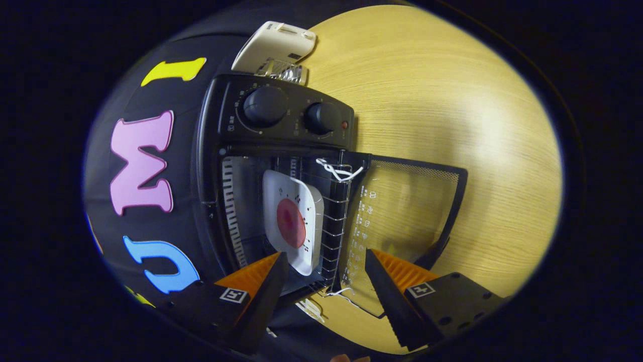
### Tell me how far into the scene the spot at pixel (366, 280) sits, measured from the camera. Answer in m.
Around 0.252m.

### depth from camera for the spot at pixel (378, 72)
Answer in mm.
Looks like 176mm.

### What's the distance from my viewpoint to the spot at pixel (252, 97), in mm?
Somewhere near 93mm.

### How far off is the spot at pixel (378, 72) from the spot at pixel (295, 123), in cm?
approx 17.3cm

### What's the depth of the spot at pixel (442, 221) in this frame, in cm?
About 16.0cm.

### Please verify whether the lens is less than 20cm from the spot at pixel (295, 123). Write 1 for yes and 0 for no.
1

